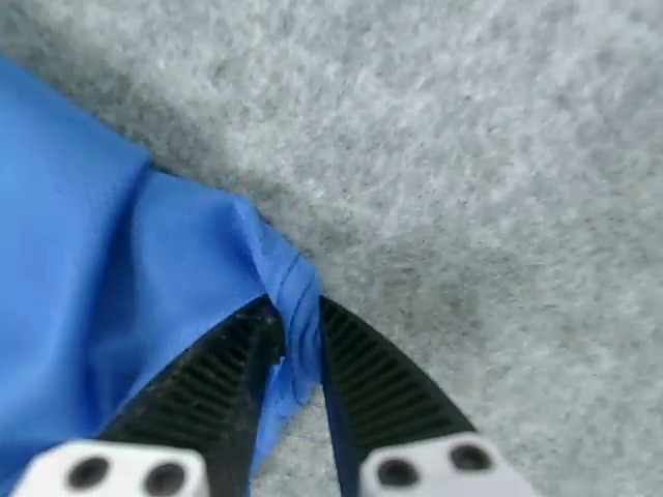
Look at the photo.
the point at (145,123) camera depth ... 11.0 centimetres
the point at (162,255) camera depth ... 11.4 centimetres
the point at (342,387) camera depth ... 9.8 centimetres
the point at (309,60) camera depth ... 10.5 centimetres
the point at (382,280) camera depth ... 12.7 centimetres
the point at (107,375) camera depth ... 12.8 centimetres
